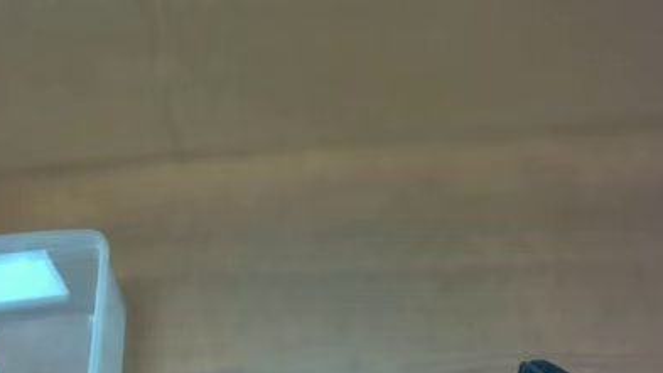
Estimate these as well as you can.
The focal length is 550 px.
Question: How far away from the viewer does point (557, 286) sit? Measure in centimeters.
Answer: 50.2

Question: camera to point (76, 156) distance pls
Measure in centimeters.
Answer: 58.6

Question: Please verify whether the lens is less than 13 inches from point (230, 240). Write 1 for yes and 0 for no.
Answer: 0

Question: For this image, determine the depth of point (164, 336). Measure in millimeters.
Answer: 462

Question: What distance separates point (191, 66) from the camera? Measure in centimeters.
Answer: 52.2

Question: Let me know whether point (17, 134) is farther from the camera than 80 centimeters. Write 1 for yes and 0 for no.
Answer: 0

